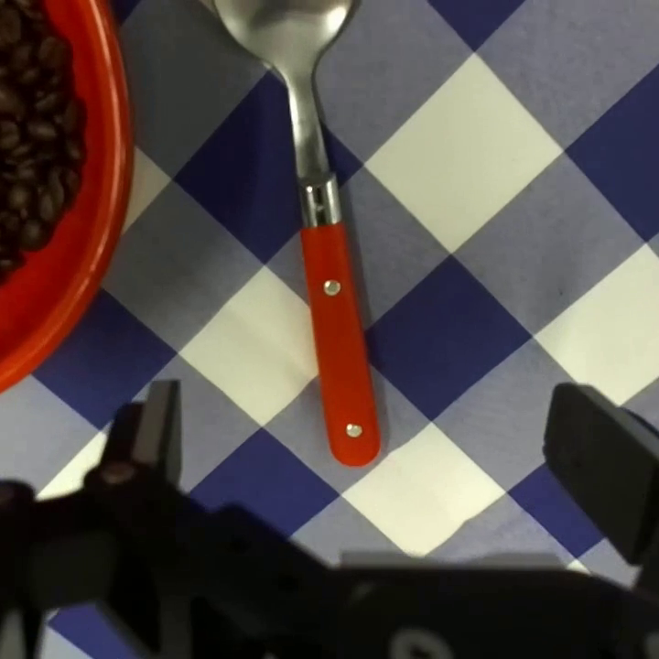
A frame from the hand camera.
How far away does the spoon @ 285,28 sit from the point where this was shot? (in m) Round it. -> It's about 0.19 meters away.
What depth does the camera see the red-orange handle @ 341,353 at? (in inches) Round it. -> The red-orange handle @ 341,353 sits about 8 inches away.
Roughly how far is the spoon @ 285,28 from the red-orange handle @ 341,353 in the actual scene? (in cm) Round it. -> It comes to 10 centimeters.
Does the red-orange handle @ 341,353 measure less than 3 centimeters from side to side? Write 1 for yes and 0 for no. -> 1
